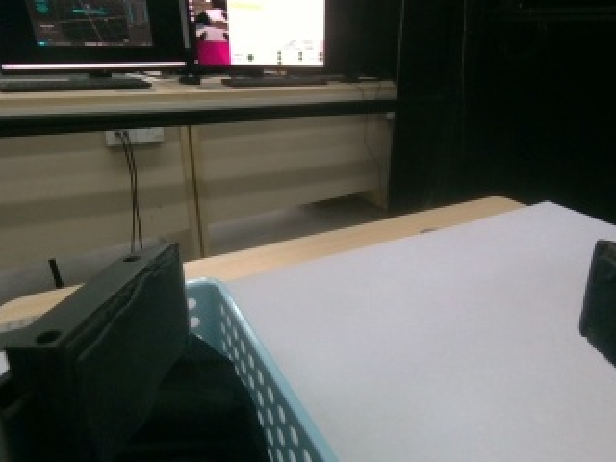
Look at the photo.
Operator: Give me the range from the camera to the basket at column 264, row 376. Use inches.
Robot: About 9.2 inches
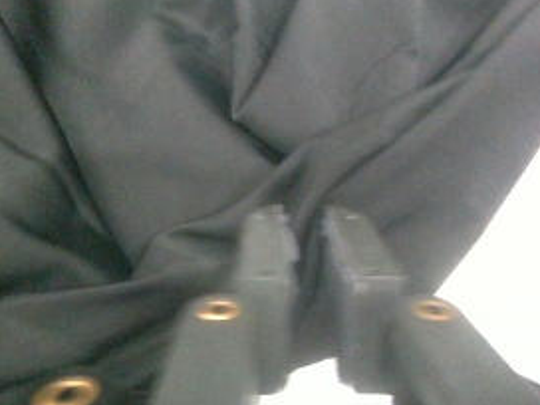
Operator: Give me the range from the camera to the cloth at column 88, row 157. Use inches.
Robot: About 4.3 inches
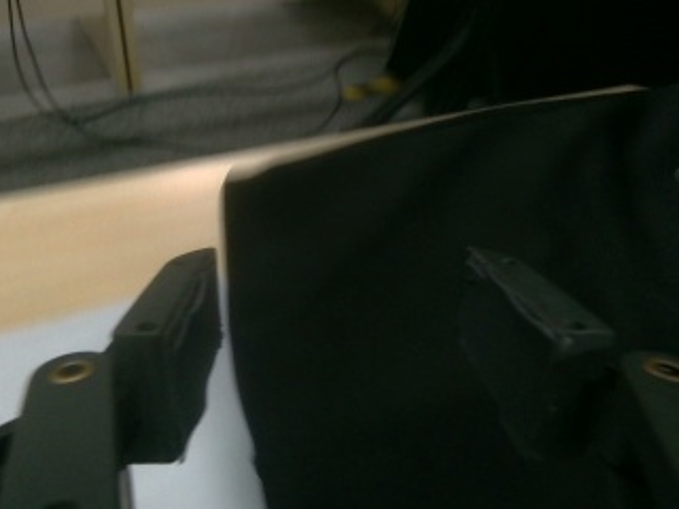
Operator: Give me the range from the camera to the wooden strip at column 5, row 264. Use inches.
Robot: About 9.0 inches
